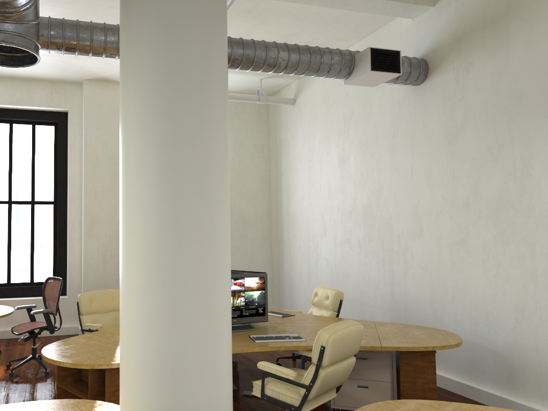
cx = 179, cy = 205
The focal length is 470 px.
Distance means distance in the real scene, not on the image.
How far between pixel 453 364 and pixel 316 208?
3.20 meters

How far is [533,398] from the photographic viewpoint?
14.1 ft

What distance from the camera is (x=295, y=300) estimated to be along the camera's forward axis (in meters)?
8.43

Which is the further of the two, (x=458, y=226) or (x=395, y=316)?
(x=395, y=316)

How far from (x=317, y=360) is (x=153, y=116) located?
2375 mm

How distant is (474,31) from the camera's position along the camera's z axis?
4.92 meters

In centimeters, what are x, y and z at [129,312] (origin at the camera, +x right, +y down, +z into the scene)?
(-21, 46, 206)

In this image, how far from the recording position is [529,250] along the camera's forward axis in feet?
14.2

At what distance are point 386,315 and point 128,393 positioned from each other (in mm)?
5079

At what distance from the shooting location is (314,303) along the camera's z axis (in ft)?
20.5

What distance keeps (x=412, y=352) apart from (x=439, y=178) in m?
2.17

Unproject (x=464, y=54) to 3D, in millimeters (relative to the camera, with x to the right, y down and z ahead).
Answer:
(3027, -1605, 5040)

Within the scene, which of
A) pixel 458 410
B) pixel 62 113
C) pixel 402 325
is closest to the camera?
pixel 458 410

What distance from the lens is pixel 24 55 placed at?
13.2 feet

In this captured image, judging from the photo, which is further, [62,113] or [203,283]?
[62,113]

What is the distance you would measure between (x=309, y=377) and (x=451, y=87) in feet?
12.0

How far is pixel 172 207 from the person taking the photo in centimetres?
200

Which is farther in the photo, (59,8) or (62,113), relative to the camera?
(62,113)

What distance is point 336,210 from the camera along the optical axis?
23.8 feet

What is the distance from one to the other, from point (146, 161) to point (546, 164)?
4.02m

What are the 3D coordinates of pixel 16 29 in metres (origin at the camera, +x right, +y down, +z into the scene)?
(-1.22, -1.32, 3.57)

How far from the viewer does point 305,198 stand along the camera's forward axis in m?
8.11

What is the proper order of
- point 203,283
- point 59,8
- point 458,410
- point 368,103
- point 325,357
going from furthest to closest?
point 368,103, point 59,8, point 325,357, point 458,410, point 203,283
